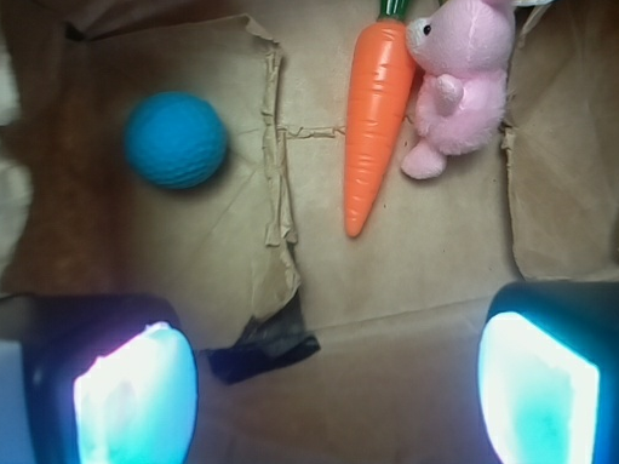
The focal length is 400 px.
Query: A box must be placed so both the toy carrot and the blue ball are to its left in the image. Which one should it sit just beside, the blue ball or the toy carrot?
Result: The toy carrot
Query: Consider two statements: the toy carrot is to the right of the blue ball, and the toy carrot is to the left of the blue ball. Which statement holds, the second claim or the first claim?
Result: The first claim
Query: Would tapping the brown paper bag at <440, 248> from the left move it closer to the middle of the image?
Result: No
